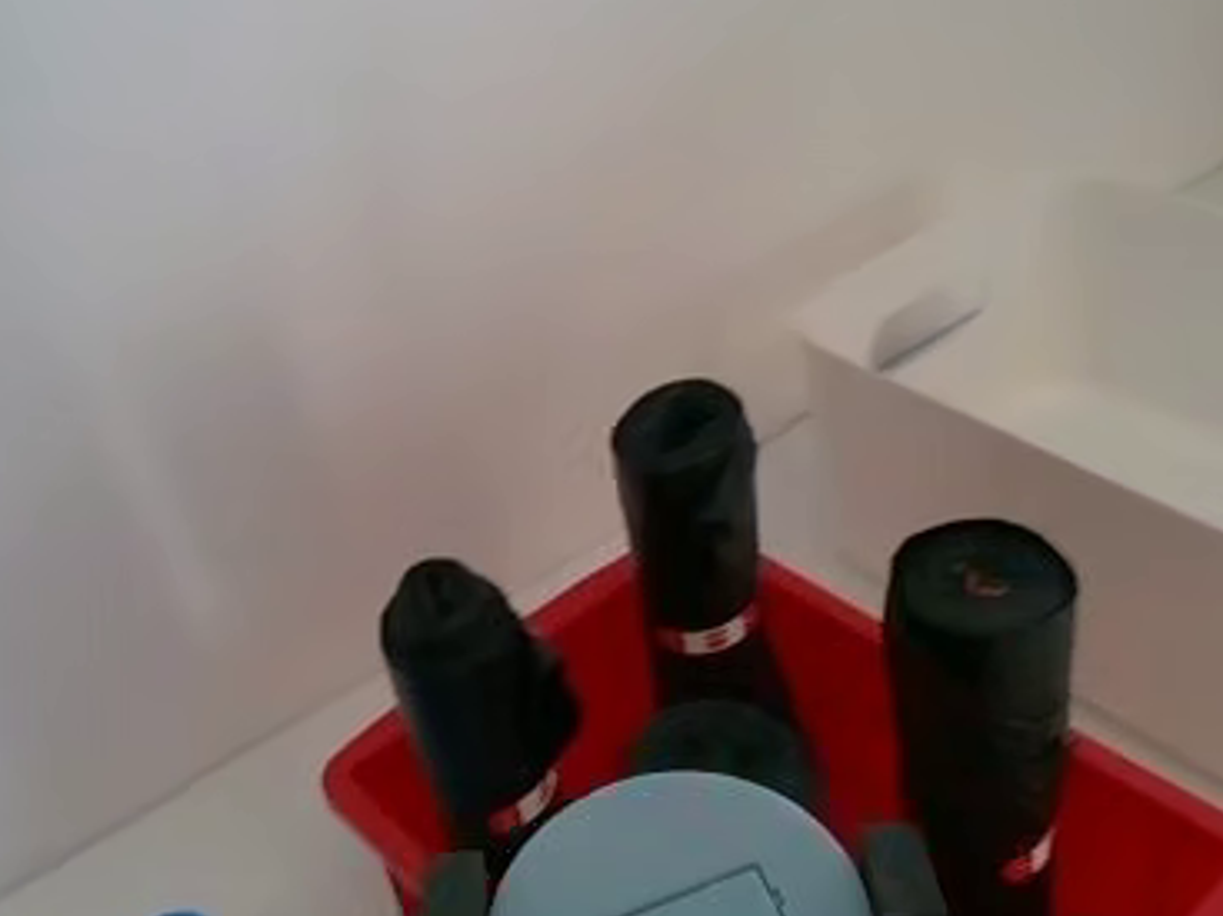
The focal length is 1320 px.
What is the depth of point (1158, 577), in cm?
43.2
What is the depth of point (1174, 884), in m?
0.383
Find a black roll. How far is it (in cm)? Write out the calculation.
Location: (488, 697)
Edges: (410, 732), (560, 669)
Size in pixels = sqrt((560 - 410)^2 + (732 - 669)^2) = 163 px
Real size: about 4.4 cm
Depth = focal length * real size / size in pixels = 1320 * 4.4 / 163 = 35.6 cm
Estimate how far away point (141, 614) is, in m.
0.477
